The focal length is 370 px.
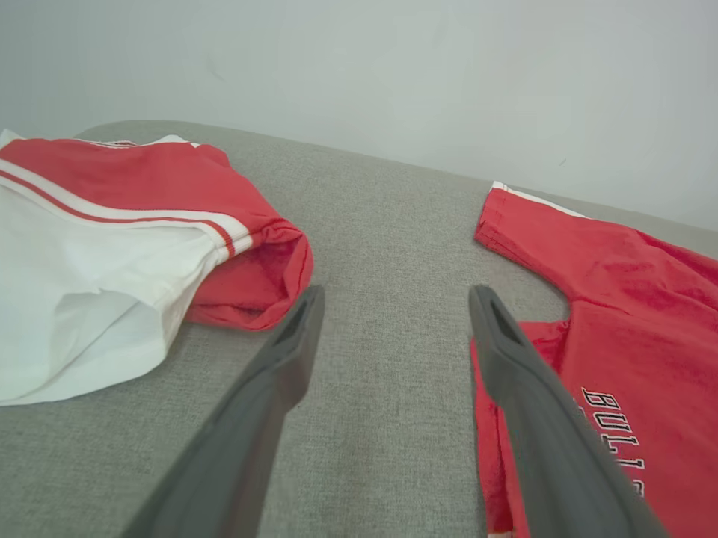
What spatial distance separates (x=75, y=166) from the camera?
0.222 meters

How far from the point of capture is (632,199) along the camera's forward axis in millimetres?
622

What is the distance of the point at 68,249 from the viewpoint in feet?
0.647

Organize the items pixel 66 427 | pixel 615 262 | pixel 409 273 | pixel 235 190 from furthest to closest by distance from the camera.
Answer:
pixel 615 262, pixel 409 273, pixel 235 190, pixel 66 427

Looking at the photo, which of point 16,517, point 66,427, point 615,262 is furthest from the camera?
point 615,262

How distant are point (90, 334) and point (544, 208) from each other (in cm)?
37.9

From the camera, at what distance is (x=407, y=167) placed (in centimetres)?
41.3

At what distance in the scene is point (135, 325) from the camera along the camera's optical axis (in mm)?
168

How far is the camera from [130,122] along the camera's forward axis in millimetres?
440

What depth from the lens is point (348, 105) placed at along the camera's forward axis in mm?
549

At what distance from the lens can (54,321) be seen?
169 mm

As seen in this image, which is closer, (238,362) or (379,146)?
(238,362)

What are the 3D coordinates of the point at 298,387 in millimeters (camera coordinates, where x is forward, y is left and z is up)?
(86, 14, -27)

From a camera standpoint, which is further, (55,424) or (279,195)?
(279,195)

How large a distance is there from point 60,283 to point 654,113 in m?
0.748

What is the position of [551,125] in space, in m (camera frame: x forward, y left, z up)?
(0.548, -0.308, 0.231)

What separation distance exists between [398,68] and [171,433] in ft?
1.697

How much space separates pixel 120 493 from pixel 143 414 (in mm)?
32

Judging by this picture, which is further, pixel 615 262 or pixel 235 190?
pixel 615 262

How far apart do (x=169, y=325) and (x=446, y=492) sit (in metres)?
0.146

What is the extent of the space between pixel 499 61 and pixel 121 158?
0.493 meters

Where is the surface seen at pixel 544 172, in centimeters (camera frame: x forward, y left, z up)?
(60.1, -32.2, 16.8)

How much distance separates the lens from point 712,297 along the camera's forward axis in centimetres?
27.1
